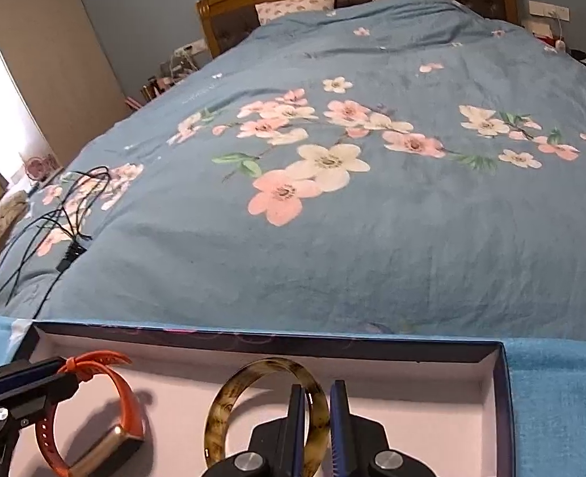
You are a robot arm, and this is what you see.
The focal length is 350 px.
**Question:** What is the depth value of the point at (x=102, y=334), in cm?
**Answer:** 18.3cm

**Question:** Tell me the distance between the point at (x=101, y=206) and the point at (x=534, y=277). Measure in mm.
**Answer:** 779mm

